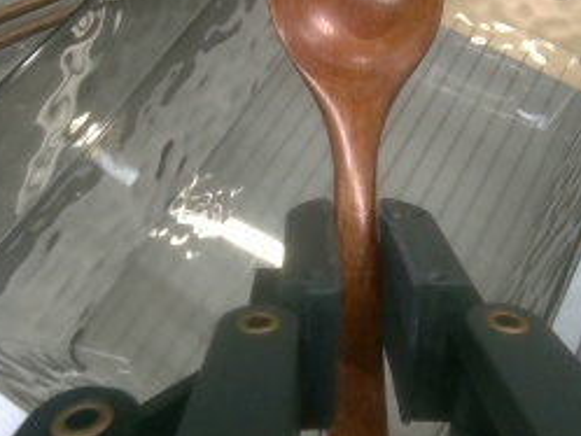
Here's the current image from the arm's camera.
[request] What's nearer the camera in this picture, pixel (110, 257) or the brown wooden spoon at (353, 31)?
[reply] brown wooden spoon at (353, 31)
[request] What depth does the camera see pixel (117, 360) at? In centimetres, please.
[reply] 21.8
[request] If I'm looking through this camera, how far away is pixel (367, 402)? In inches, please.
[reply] 3.4
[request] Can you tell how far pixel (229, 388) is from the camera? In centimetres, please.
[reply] 5.8
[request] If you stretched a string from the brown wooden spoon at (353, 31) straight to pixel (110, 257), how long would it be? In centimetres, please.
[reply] 16.5
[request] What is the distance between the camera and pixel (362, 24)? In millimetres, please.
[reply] 85
